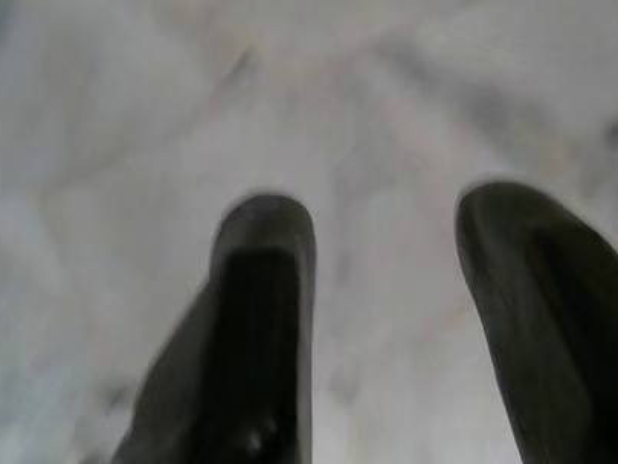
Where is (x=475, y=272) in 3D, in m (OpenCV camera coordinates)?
(0.025, 0.006, 0.094)

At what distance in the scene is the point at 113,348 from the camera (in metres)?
0.649

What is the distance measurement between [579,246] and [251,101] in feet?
2.152

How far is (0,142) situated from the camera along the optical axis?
677 mm

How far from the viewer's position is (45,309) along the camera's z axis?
651 millimetres

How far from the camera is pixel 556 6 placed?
789 millimetres

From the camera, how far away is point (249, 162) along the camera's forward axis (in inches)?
26.93

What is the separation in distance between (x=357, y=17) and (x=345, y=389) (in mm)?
445

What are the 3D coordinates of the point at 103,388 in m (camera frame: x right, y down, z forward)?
(-0.211, 0.159, 0.642)

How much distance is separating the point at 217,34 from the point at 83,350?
0.386 meters

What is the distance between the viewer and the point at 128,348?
0.650 m

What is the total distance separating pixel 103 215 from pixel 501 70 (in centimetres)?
51.1

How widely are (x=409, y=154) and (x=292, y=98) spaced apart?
151 millimetres

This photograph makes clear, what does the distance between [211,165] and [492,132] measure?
1.112ft

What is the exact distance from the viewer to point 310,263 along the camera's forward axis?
0.087 m

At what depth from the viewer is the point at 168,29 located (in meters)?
0.717

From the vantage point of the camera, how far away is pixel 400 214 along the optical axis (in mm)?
686

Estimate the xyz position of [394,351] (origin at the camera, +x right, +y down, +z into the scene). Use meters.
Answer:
(0.091, 0.127, 0.666)
